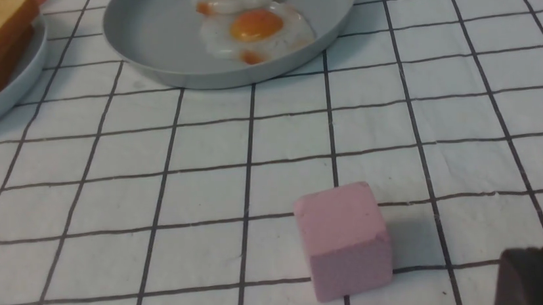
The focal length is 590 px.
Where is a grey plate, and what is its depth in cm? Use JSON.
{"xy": [153, 19], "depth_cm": 46.8}
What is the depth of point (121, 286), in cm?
28.8
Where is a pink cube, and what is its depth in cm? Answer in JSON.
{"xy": [345, 237], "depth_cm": 24.5}
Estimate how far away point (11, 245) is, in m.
0.316
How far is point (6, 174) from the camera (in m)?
0.358
